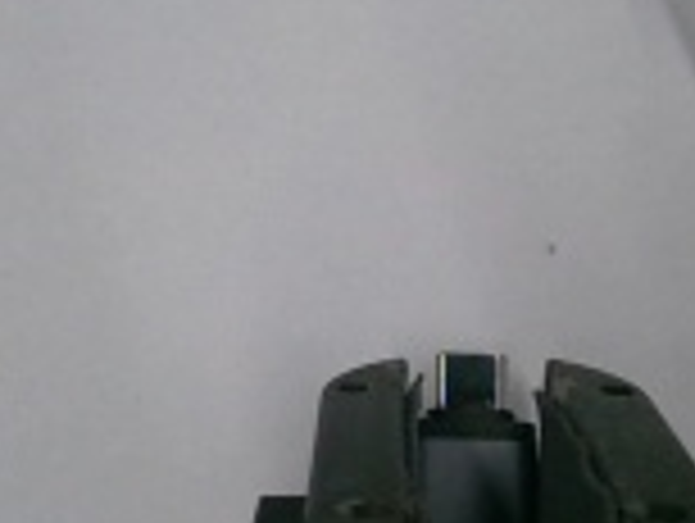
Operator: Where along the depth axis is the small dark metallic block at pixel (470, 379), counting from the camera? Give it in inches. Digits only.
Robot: 4.3
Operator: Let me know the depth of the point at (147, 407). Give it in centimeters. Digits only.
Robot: 12.0
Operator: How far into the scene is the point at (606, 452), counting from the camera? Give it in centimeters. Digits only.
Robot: 7.6
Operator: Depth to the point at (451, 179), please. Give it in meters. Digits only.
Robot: 0.129
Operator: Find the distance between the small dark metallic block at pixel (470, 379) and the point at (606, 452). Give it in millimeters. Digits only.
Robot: 35
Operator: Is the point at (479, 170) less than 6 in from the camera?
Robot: yes
